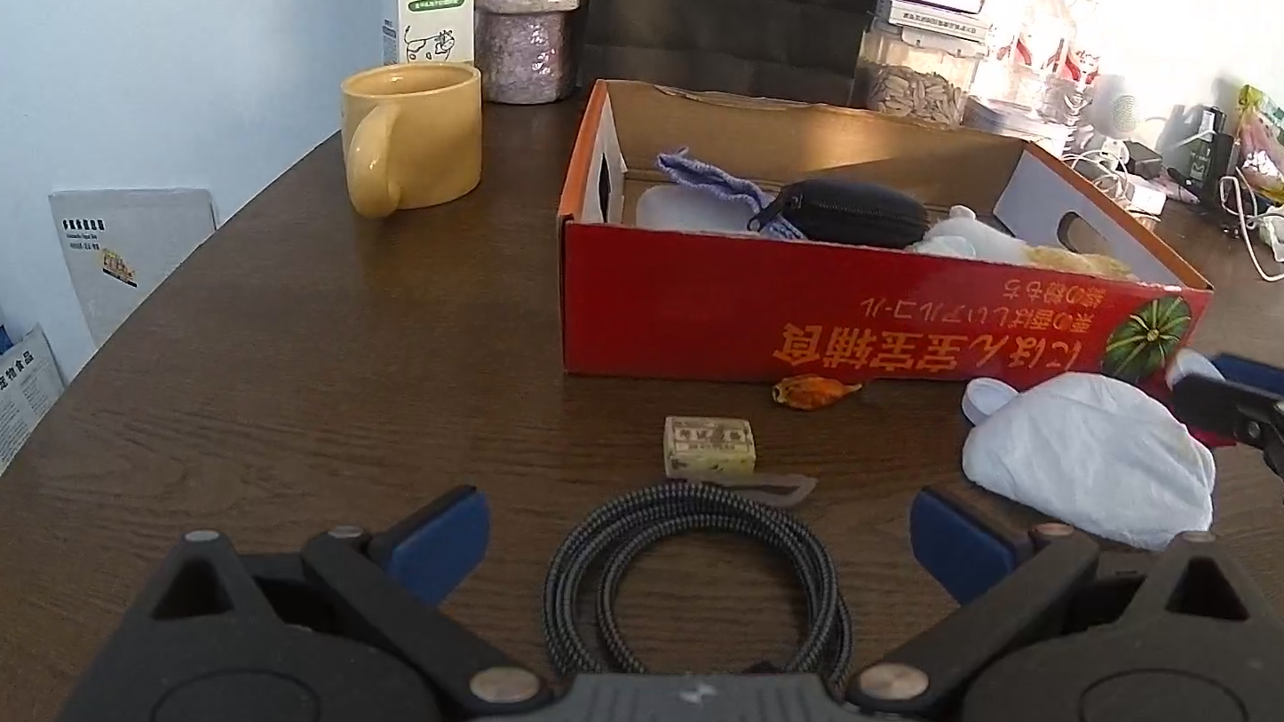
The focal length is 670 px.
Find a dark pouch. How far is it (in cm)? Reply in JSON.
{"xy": [826, 210], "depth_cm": 29.7}
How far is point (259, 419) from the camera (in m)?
0.226
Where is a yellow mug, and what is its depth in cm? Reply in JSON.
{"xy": [411, 122], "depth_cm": 35.4}
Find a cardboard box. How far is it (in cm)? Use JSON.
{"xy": [712, 306], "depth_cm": 25.6}
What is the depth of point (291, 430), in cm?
22.4
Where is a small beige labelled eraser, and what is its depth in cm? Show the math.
Position in the image: (697, 442)
Edge pixels: (664, 447), (754, 447)
Apparent span = 754 - 664 = 90 px
True span ≈ 3.2 cm
Distance from the camera = focal length × true span / apparent span = 670 × 3.2 / 90 = 23.8 cm
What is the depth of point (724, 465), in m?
0.230
